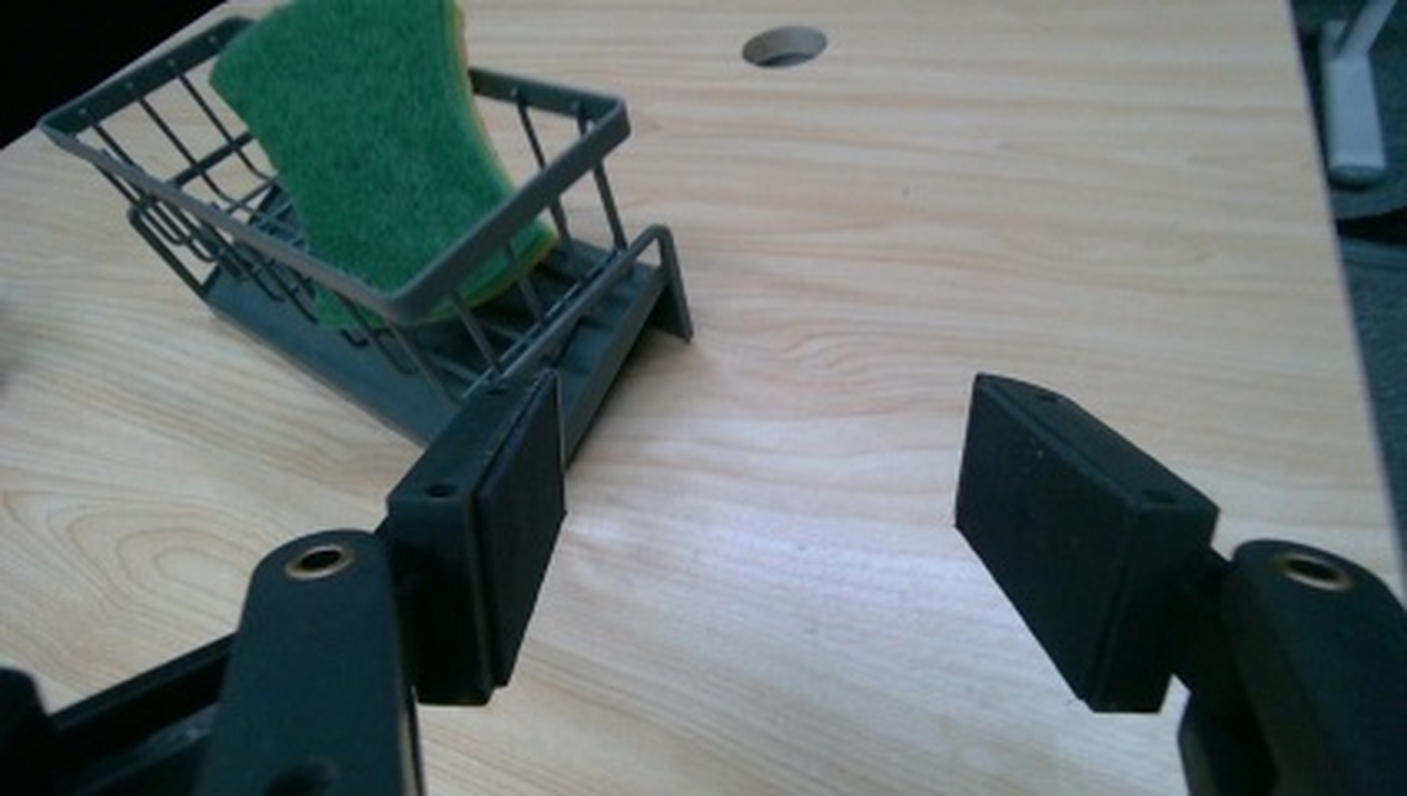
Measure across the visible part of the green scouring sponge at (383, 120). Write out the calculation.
Physical size ≈ 6.6 cm
Opposite edges: (282, 181), (467, 71)
Apparent size = √((467 - 282)² + (181 - 71)²) = 215 px
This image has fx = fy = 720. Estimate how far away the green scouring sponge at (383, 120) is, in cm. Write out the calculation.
Distance = focal length × physical size / apparent size = 720 × 6.6 / 215 = 22.1 cm
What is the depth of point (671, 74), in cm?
42.4
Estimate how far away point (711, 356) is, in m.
0.280
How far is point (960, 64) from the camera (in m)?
0.377
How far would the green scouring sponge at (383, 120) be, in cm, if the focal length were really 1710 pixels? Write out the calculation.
Distance = focal length × physical size / apparent size = 1710 × 6.6 / 215 = 52.5 cm
